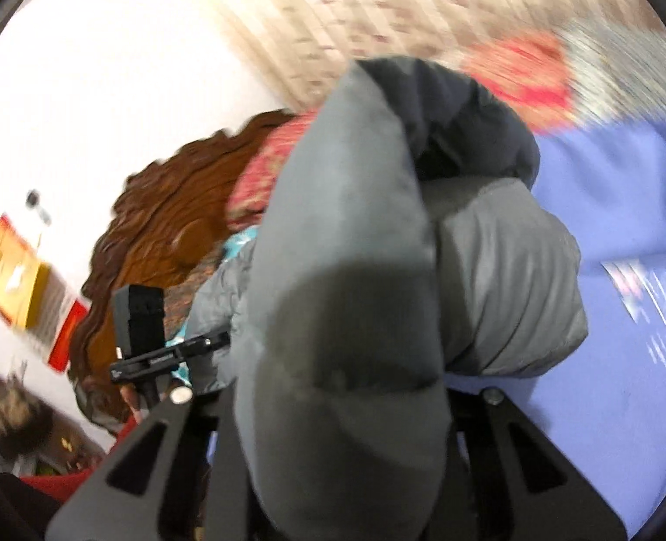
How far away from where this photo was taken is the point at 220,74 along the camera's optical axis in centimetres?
102.4

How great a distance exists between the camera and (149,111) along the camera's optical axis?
0.828m

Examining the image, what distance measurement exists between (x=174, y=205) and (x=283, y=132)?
21.22 inches

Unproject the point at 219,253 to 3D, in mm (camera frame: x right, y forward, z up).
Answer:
(-360, 797, 50)

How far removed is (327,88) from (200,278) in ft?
3.532

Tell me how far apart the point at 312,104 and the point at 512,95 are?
1.125 m

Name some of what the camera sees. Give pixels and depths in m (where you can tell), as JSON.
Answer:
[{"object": "jacket", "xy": [375, 288]}, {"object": "carved wooden headboard", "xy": [157, 228], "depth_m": 0.904}]

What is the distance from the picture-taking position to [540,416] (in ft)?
0.538

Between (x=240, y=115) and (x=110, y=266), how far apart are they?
93.2 cm

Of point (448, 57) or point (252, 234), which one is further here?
point (252, 234)

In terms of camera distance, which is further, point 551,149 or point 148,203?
point 148,203

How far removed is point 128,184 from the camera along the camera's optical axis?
80.4 centimetres

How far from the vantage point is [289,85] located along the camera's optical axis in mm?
1133

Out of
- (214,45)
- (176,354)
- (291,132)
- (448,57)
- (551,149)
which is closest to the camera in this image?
(176,354)

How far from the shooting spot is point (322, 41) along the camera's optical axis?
2.880 feet

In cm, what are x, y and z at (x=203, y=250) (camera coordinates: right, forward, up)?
(-54.3, 103.3, 8.0)

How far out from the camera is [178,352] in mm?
205

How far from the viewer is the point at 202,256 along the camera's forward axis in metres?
1.030
